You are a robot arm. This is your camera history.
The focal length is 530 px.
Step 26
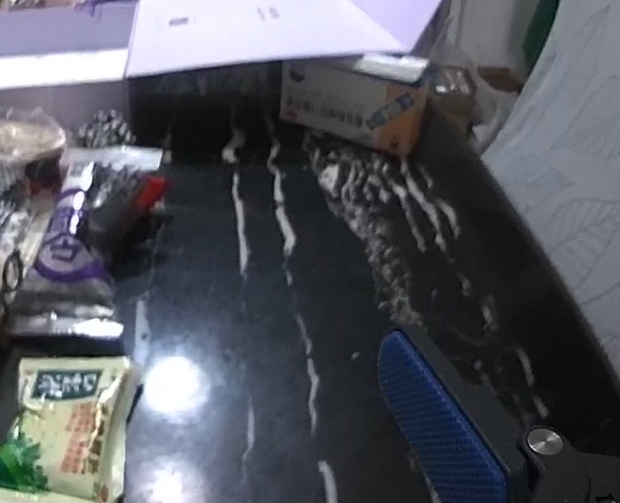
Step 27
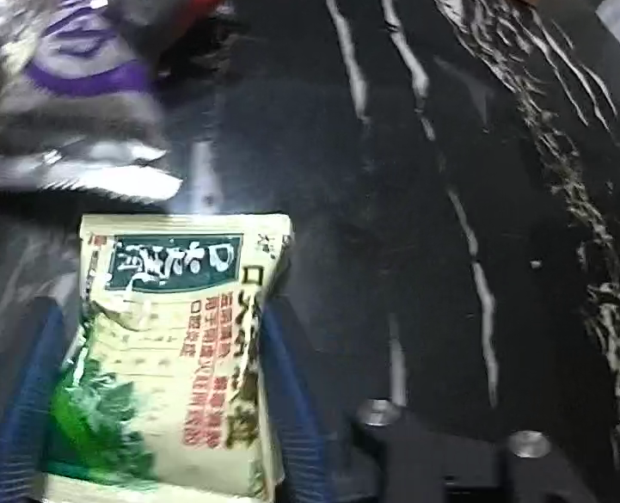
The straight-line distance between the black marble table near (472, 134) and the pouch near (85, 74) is 0.143 m.
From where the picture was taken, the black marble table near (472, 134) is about 0.197 m away.
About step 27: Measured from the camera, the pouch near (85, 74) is 0.128 m away.
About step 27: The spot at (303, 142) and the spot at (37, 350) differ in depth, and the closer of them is the spot at (37, 350).
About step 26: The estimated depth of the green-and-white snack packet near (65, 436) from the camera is 0.199 m.
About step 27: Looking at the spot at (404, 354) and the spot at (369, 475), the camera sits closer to the spot at (369, 475).
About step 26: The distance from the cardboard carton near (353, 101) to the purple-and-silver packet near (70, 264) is 0.258 m.
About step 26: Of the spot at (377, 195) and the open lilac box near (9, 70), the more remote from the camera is the open lilac box near (9, 70).
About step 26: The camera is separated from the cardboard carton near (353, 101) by 0.408 m.
